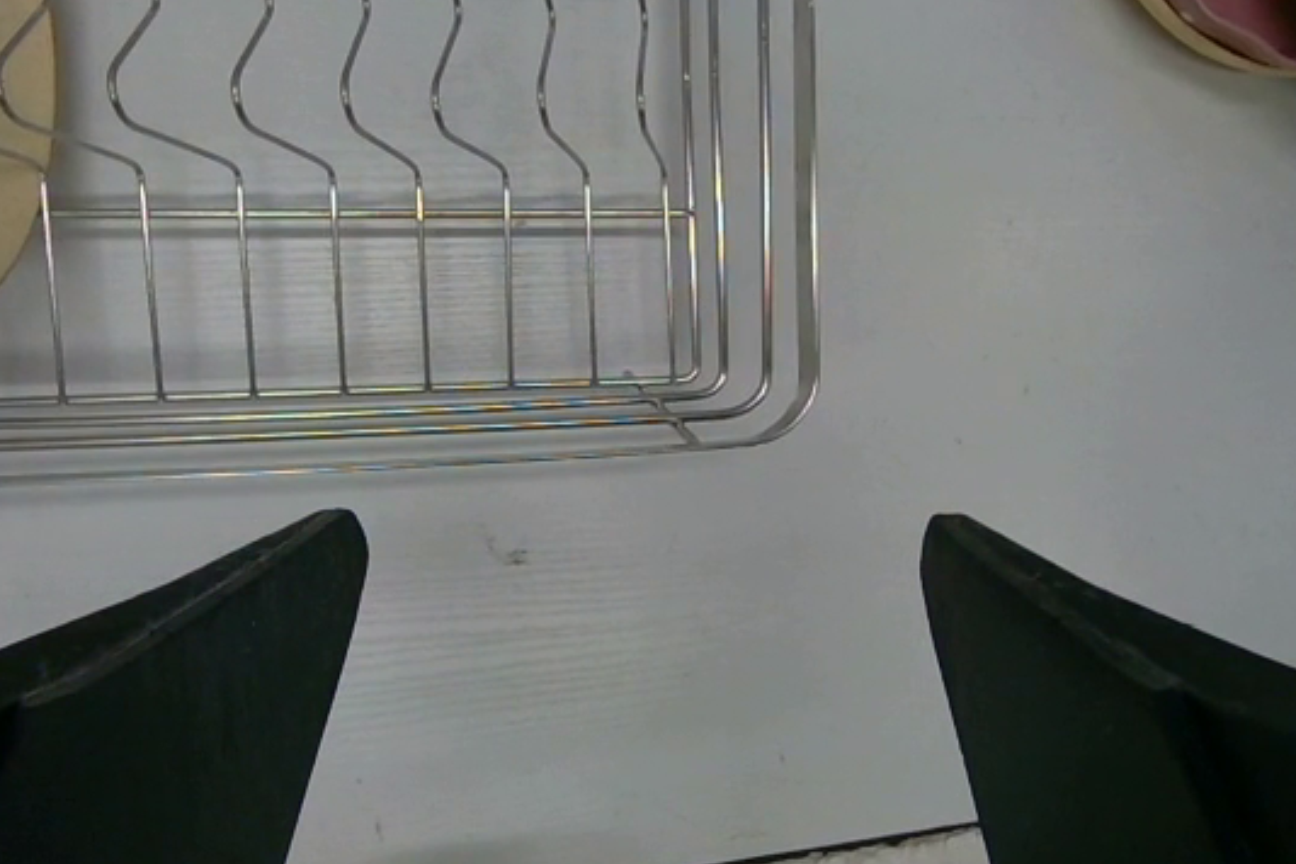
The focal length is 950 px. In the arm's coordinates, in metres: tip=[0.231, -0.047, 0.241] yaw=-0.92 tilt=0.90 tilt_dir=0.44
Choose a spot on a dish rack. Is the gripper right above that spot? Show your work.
Dish rack: at (430, 175)
Going straight down, the gripper lands at: (515, 457)
Gap right in the image ≈ -0.033 m
Gap up in the image ≈ 0.107 m
Image right, in the arm's axes = (cos(yaw), sin(yaw)) = (cos(-0.92), sin(-0.92)) = (0.606, -0.796)
Image up, in the arm's axes = (-sin(yaw), cos(yaw)) = (0.796, 0.606)
Move = gap right × image right + gap up × image up = -0.033 × (0.606, -0.796) + 0.107 × (0.796, 0.606) = (0.065, 0.091) m
Goal = tip + move = (0.231, -0.047) + (0.065, 0.091) = (0.296, 0.044) m
Distance to move = √(0.065² + 0.091²) = 0.112 m
Lined up (within 0.02 m)? 0.112 ≥ 0.02, so no
